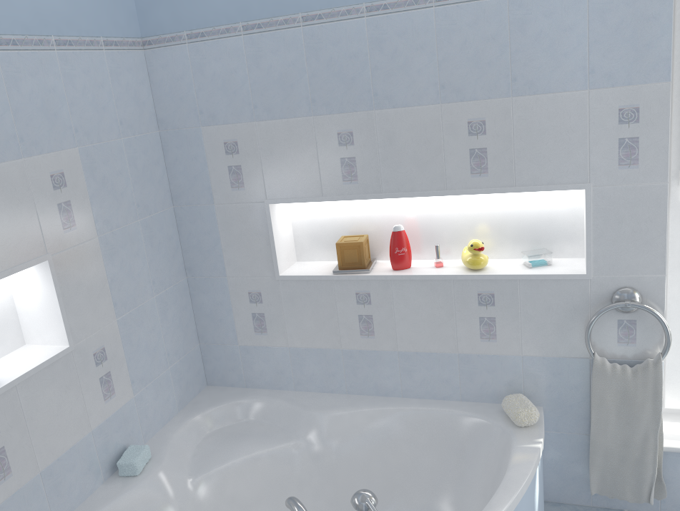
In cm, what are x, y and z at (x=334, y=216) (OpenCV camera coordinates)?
(-3, -17, 280)

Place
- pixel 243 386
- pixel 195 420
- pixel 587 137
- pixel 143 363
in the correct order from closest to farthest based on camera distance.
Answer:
1. pixel 587 137
2. pixel 143 363
3. pixel 195 420
4. pixel 243 386

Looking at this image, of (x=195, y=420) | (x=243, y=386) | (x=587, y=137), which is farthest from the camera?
(x=243, y=386)

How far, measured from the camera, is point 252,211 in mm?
2704

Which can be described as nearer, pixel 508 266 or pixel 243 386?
pixel 508 266

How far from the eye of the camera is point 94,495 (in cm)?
231

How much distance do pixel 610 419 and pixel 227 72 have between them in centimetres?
201

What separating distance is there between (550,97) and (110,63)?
1.65 meters

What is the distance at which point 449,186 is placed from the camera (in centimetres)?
240

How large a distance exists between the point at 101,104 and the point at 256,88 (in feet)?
1.94

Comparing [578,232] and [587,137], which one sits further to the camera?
[578,232]

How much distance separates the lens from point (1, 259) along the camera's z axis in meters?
1.97

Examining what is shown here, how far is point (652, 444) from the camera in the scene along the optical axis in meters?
2.36

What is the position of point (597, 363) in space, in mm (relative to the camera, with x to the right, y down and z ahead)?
(956, 402, 2349)

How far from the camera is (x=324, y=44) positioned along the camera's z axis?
2.39 meters

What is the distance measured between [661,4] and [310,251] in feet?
5.40

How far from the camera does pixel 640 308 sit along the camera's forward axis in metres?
2.26

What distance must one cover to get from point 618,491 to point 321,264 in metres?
1.51

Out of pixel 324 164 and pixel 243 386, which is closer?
pixel 324 164

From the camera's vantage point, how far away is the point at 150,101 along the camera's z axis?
8.81 ft

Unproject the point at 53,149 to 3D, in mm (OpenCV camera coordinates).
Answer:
(-981, -361, 2174)

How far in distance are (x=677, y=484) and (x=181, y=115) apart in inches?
97.6

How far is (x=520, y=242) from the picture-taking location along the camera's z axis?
2.57m
